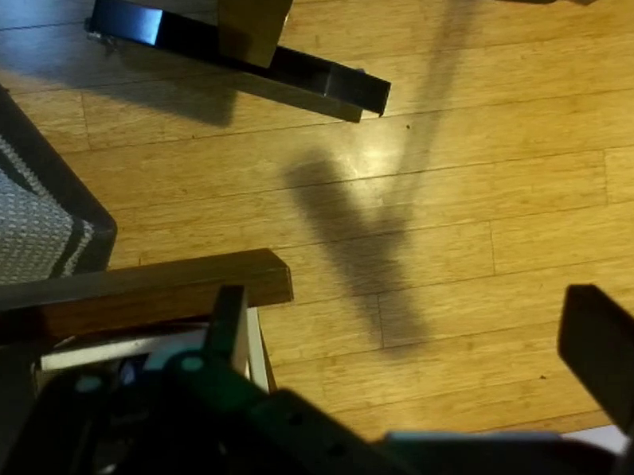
Seen from the camera, of point column 182, row 1 and point column 236, row 259 the further one is point column 182, row 1.
Seen from the camera, of point column 297, row 305 and point column 131, row 418 the further one is point column 297, row 305.
Measured from the camera, point column 389, row 408 is 1.46 metres away.
The distance from the camera to point column 487, row 5 comes out to 1.40 metres.
The distance separating point column 131, row 418 and point column 382, row 33 is roughly 1.37 metres.
Point column 382, row 33 lies at roughly 1.37 metres from the camera.
